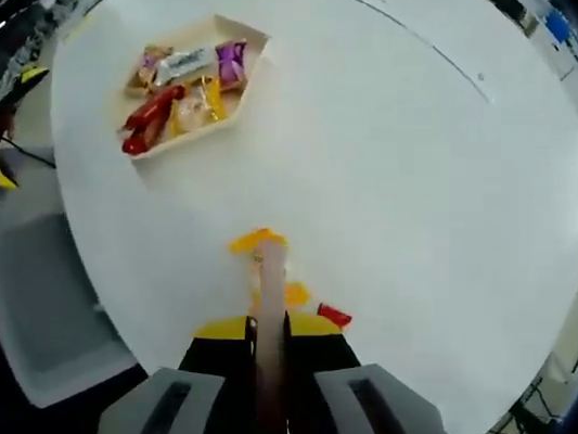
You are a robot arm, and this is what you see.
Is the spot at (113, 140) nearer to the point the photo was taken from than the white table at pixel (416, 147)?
No.
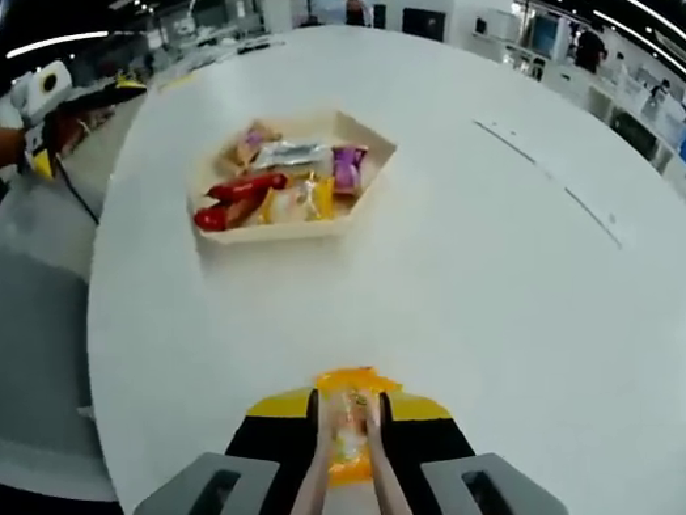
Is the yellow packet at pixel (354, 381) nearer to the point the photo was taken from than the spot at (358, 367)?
Yes.
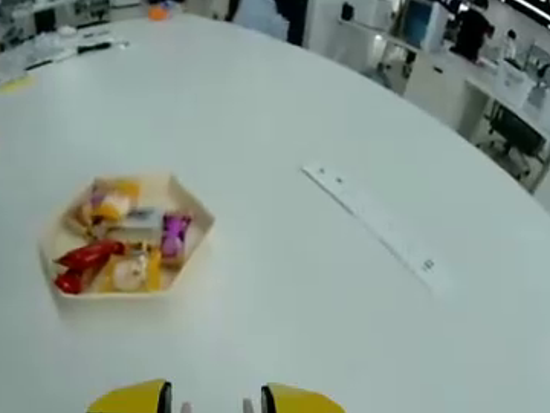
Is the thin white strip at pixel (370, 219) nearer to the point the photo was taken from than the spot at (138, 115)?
Yes.
